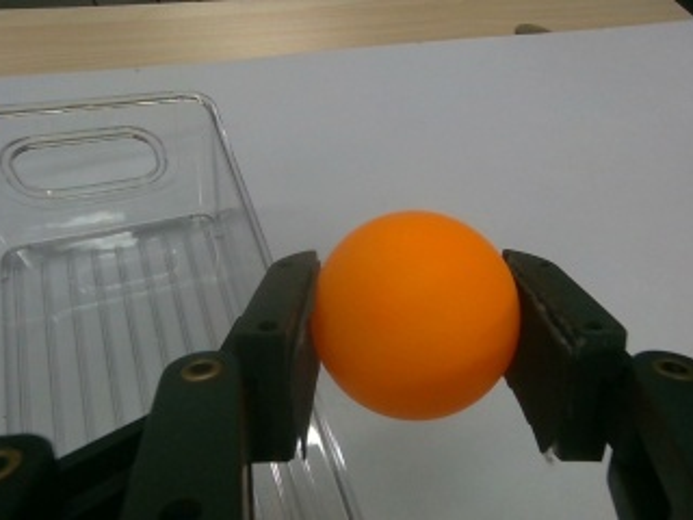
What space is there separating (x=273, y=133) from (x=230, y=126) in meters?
0.025

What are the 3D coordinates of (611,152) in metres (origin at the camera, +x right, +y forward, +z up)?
(0.189, 0.326, 0.076)

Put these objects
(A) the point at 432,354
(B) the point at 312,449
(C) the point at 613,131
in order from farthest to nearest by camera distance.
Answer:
(C) the point at 613,131, (B) the point at 312,449, (A) the point at 432,354

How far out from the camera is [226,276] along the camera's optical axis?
22.4 cm

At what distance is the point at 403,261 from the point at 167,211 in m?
0.190

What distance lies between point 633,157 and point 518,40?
0.135 metres

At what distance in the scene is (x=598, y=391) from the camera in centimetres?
6.2

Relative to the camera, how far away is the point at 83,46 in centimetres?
31.9

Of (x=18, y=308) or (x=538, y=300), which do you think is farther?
(x=18, y=308)

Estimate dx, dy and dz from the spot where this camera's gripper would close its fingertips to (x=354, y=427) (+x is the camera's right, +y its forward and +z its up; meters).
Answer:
(-0.011, 0.084, -0.063)

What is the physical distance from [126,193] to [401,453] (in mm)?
167

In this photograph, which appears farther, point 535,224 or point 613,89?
point 613,89

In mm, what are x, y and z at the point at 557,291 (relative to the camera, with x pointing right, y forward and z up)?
(32, 70, -5)

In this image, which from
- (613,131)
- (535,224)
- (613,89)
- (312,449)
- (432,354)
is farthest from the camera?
(613,89)

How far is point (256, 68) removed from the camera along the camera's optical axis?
1.001 ft

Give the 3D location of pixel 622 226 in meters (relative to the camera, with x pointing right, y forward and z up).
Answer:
(0.175, 0.289, 0.021)

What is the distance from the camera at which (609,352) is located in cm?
5.9

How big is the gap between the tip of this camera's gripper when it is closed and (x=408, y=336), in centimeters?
4.5

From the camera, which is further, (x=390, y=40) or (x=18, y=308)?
(x=390, y=40)

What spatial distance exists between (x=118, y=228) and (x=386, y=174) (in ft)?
0.478

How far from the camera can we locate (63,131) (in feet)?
0.572

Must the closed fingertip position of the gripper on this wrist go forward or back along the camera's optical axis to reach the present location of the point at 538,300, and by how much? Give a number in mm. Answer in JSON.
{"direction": "back", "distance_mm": 43}

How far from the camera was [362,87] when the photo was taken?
31.3cm

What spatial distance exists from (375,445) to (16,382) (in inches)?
5.64

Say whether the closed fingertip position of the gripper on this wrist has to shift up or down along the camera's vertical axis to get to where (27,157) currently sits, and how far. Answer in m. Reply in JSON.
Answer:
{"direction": "up", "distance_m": 0.046}

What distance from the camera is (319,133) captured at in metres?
0.285

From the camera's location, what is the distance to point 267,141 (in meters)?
0.273
